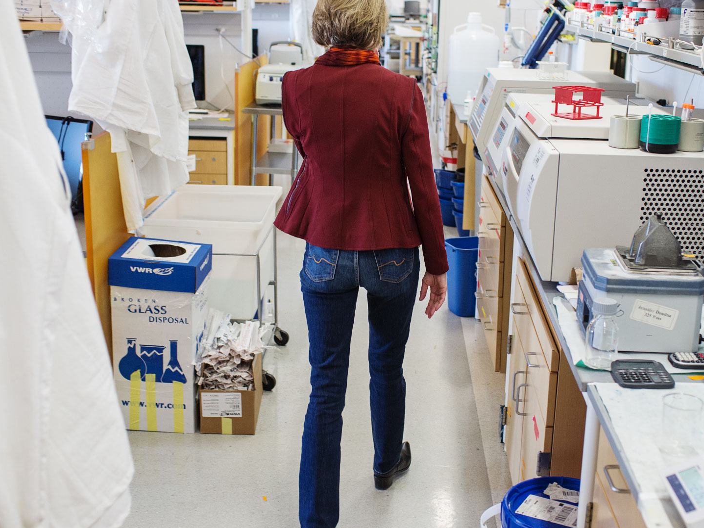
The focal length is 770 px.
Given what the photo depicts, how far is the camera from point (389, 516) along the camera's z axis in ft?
7.78

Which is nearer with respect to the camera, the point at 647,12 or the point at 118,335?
the point at 647,12

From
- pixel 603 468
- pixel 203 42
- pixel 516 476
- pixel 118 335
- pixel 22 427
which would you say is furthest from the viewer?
pixel 203 42

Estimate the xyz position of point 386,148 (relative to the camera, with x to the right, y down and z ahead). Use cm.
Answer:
(9, -29, 191)

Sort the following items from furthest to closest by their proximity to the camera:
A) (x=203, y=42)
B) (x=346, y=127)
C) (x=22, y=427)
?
(x=203, y=42)
(x=346, y=127)
(x=22, y=427)

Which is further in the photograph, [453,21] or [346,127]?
[453,21]

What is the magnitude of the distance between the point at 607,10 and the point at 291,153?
10.3 ft

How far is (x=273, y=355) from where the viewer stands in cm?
345

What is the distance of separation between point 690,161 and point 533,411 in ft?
2.47

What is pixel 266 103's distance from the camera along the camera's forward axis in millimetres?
4920

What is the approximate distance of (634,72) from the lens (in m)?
3.50

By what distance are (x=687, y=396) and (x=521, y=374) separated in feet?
3.11

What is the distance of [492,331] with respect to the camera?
319cm

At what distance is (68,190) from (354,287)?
3.13 feet

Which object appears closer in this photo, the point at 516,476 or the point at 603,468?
the point at 603,468

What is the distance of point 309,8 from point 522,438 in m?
6.17

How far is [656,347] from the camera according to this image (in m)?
1.57

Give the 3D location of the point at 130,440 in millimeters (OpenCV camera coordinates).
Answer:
(-784, 625, 2775)

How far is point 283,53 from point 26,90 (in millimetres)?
5063

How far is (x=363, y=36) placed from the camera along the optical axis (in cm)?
188

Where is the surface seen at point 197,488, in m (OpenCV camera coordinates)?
(-0.50, 0.72, 2.51)

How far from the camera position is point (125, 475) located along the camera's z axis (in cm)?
125

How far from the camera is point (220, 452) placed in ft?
8.91
